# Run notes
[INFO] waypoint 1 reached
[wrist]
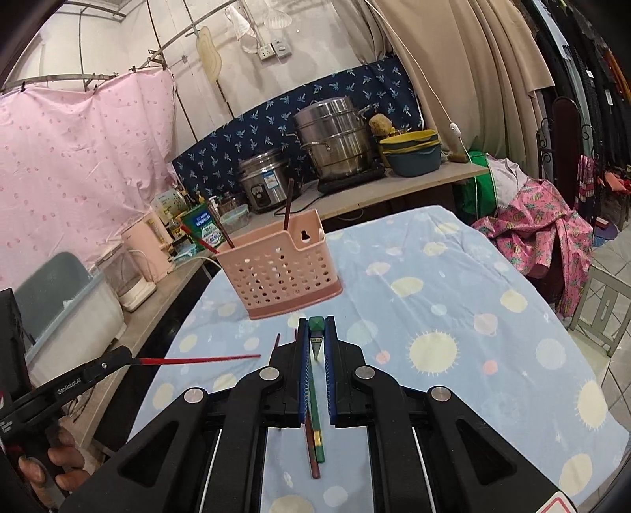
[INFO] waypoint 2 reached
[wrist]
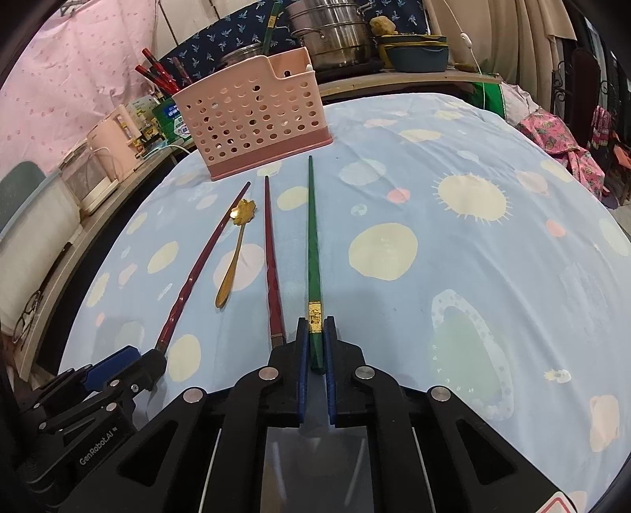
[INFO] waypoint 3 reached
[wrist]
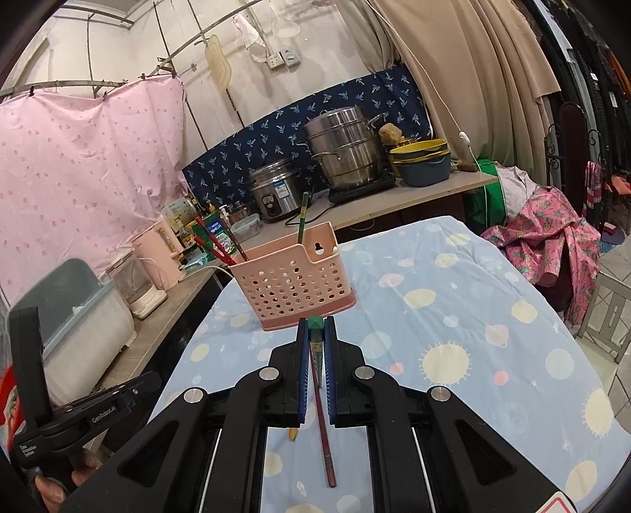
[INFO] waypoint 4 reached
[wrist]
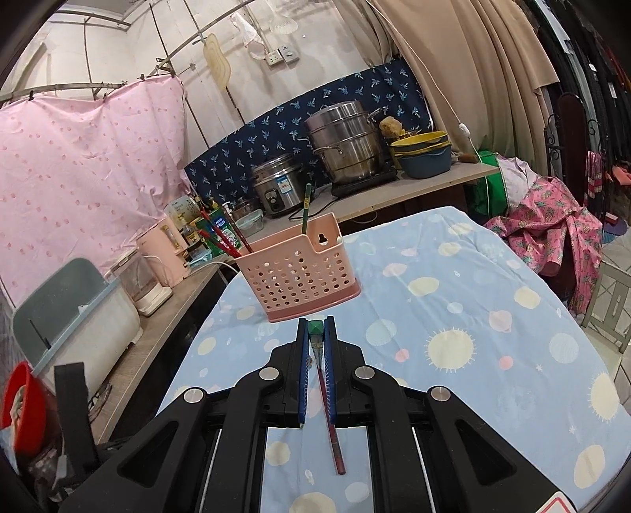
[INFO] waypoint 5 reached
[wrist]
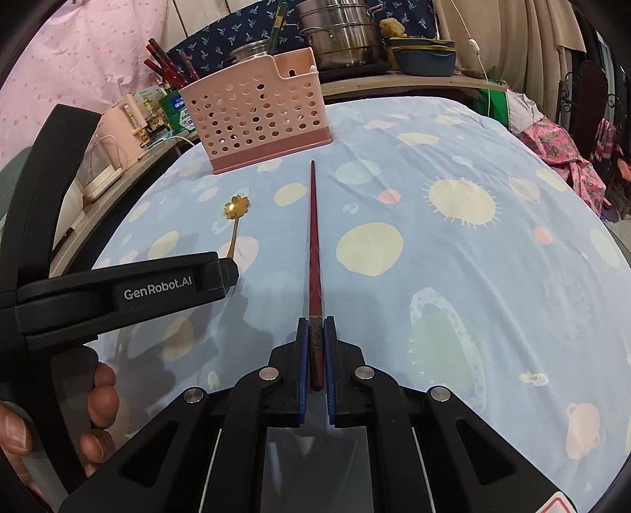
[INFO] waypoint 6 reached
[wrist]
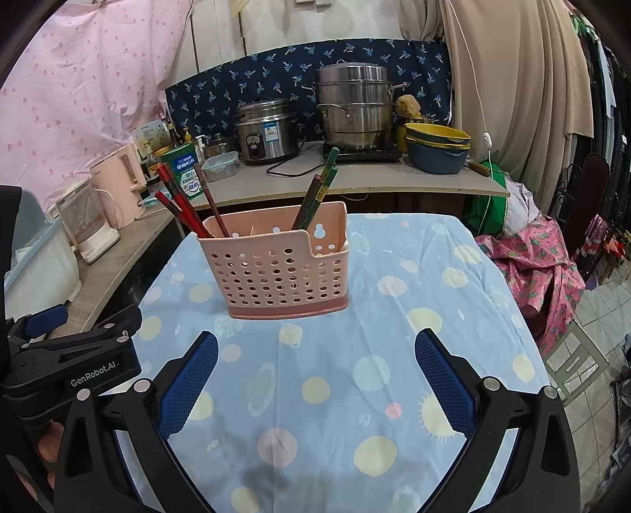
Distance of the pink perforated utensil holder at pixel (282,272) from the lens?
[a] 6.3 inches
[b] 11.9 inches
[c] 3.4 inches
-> [b] 11.9 inches
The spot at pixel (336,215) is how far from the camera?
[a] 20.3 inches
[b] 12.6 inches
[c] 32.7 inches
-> [b] 12.6 inches
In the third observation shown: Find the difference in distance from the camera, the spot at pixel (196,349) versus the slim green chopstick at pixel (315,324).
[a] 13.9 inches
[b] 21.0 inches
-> [a] 13.9 inches
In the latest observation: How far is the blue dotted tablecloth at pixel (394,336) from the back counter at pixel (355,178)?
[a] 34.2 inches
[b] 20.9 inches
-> [b] 20.9 inches
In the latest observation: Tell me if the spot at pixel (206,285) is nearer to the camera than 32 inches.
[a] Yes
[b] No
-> [a] Yes
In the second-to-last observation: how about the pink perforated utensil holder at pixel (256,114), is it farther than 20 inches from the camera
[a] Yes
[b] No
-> [b] No
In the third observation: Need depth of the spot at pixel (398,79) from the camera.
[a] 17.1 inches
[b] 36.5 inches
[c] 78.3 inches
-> [b] 36.5 inches
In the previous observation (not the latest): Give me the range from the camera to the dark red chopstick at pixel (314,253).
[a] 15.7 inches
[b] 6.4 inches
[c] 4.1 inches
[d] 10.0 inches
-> [b] 6.4 inches
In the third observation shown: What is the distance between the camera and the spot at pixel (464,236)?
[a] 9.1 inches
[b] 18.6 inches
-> [b] 18.6 inches
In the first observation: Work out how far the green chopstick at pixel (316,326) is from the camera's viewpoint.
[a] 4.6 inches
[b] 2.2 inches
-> [a] 4.6 inches
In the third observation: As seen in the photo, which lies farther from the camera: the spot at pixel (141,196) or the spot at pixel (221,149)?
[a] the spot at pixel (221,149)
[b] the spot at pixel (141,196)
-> [a] the spot at pixel (221,149)
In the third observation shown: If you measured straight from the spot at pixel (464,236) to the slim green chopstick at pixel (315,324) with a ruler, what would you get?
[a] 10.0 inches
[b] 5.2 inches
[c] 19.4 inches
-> [c] 19.4 inches
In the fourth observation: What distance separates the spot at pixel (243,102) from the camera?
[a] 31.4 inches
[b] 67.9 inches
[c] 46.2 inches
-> [c] 46.2 inches
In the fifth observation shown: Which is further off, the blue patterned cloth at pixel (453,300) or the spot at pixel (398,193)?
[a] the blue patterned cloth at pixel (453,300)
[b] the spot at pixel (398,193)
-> [b] the spot at pixel (398,193)
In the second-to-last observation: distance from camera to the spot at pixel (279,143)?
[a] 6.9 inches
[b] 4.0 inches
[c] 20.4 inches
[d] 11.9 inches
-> [d] 11.9 inches
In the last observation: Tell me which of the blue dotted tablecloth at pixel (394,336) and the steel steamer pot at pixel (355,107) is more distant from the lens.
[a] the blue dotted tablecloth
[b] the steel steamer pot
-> [b] the steel steamer pot
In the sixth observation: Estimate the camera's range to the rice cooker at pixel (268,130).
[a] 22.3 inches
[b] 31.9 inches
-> [b] 31.9 inches
